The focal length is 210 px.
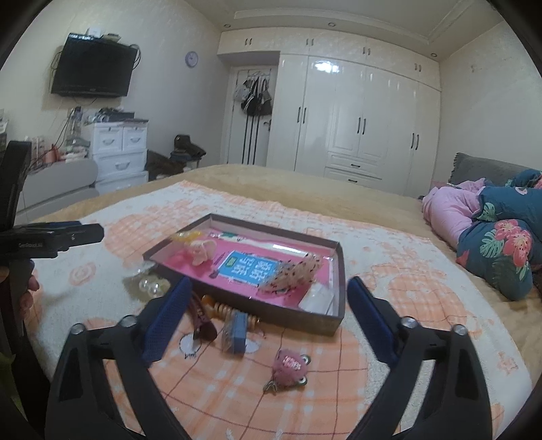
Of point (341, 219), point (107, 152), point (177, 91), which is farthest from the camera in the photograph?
point (177, 91)

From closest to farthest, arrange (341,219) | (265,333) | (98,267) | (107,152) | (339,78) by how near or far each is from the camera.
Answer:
(265,333), (98,267), (341,219), (107,152), (339,78)

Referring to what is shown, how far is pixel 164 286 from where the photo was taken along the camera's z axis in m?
0.242

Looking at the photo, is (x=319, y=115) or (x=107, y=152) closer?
(x=107, y=152)

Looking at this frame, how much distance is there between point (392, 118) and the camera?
214.9 cm

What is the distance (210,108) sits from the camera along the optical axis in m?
2.803

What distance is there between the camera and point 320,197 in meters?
0.975

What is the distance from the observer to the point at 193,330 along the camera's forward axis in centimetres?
19.6

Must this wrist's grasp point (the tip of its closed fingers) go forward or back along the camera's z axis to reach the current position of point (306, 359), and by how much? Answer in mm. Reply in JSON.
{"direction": "forward", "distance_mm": 51}

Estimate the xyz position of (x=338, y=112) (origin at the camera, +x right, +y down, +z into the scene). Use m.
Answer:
(0.907, -1.439, 2.337)

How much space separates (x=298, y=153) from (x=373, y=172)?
1.042 meters

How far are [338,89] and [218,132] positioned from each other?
81.12 inches

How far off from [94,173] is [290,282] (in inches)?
56.32

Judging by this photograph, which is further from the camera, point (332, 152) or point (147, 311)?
point (332, 152)

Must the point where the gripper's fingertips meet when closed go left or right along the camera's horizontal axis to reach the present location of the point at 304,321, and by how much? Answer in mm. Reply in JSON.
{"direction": "right", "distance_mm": 42}

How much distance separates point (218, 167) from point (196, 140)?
1645 millimetres

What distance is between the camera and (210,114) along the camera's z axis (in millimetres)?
2839

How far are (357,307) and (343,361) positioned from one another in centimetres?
16.0

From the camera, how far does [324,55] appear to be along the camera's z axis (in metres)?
2.072

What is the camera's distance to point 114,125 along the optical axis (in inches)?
42.51

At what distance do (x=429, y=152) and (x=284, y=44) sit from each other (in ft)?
8.308

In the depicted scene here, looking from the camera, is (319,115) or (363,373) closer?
(363,373)

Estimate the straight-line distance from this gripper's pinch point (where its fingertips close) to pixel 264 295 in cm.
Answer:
18.6

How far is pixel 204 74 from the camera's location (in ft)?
7.621

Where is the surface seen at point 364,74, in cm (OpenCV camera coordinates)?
(127.8, -198.3, 203.9)

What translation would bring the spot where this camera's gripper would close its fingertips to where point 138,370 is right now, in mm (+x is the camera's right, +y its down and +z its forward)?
(-42, 10, -86)

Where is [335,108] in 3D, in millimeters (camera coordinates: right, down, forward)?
(869, -1495, 2330)
